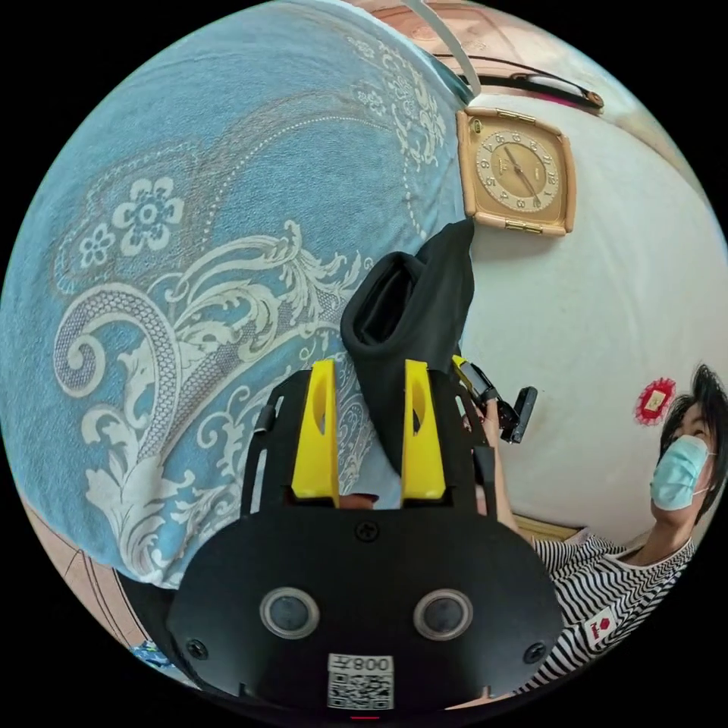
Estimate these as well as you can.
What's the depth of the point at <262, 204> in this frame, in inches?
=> 4.1 inches
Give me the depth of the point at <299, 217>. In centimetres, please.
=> 12.9 centimetres
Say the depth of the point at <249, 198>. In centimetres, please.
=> 9.4 centimetres
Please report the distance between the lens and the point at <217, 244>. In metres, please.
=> 0.090 metres
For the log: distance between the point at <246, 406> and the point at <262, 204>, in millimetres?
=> 138 millimetres
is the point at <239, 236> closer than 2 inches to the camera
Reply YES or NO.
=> NO
